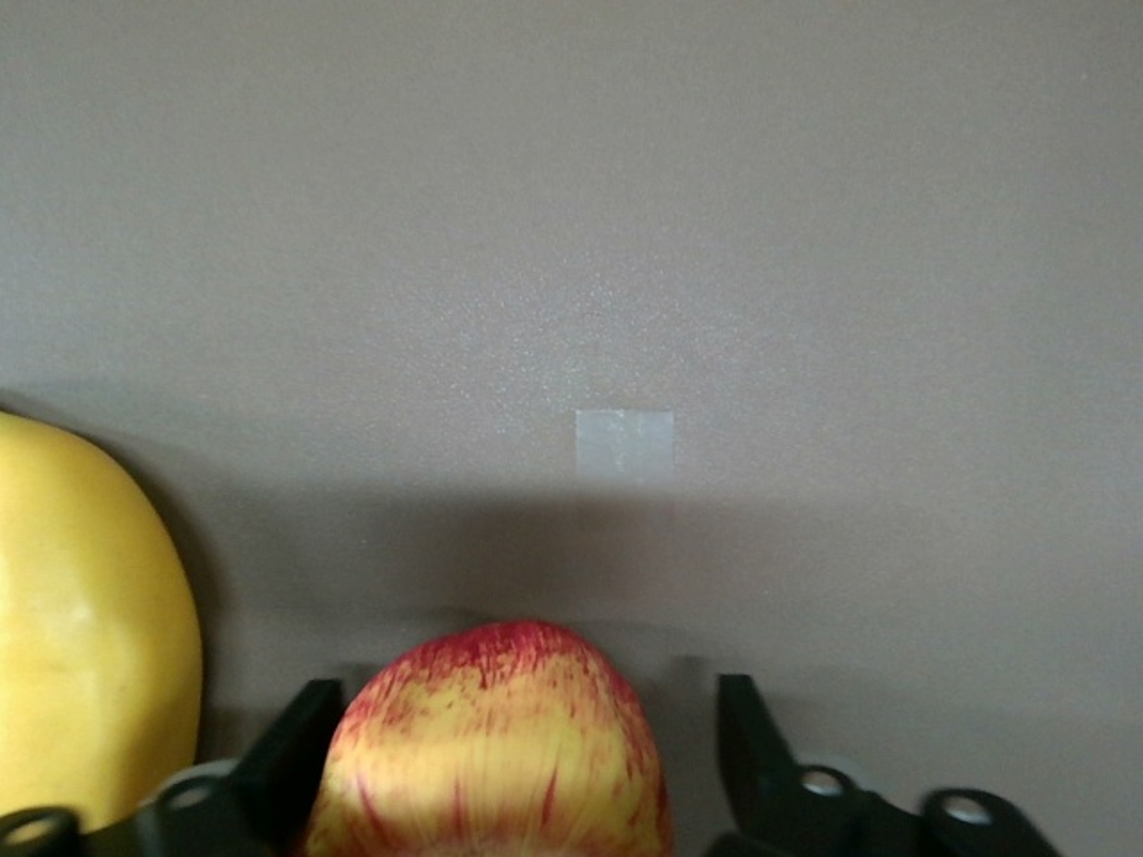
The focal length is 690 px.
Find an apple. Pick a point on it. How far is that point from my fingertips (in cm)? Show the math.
Where the fingertips would meet: at (533, 697), depth ≈ 16.4 cm
Apple: at (502, 740), depth ≈ 11.7 cm
Ahead = object depth − fingertip depth = 11.7 − 16.4 = -4.7 cm
Right of the fingertips ≈ -0.2 cm
Down from the fingertips ≈ -1.1 cm
Straight-line distance = √(ahead² + right² + down²) = √((-4.7)² + (-0.2)² + (-1.1)²) = 4.8 cm
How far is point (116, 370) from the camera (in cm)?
16.3
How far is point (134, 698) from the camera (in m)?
0.140
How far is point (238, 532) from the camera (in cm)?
16.4
